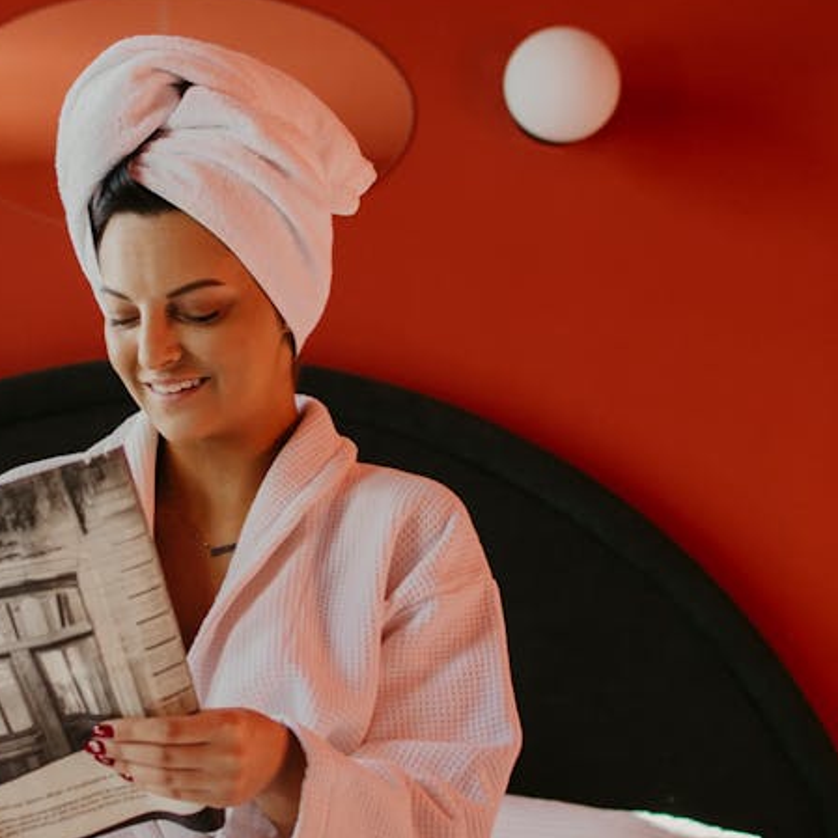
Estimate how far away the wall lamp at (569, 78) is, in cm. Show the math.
Edges: (501, 85), (622, 85)
Physical span: about 16.9 cm
Span in pixels = 622 - 501 = 121 px
Focal length: about 2150 px
Distance from the camera = focal length * physical span / span in pixels = 2150 * 16.9 / 121 = 300.3 cm
